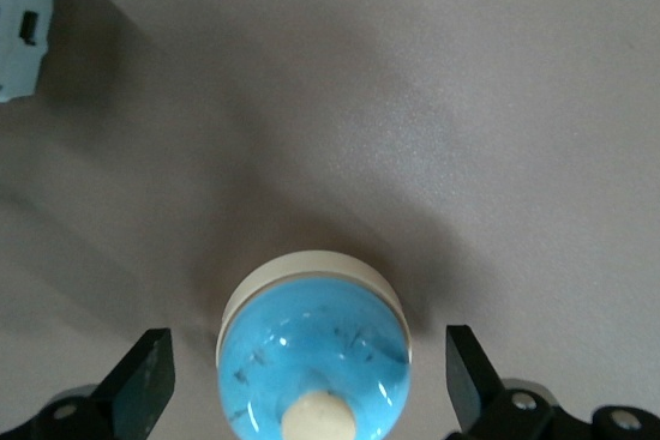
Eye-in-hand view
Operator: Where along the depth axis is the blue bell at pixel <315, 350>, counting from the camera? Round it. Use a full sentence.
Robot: The estimated depth of the blue bell at pixel <315, 350> from the camera is 12 centimeters.
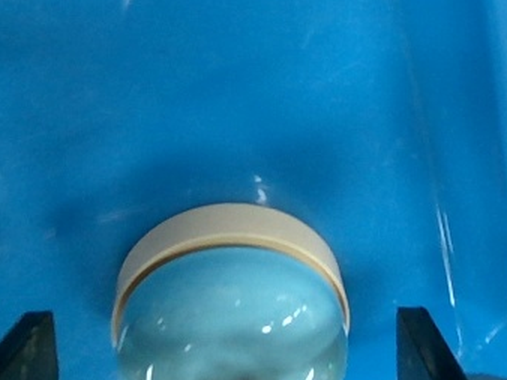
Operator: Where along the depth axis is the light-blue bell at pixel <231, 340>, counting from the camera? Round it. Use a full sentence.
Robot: The estimated depth of the light-blue bell at pixel <231, 340> from the camera is 13 centimeters.
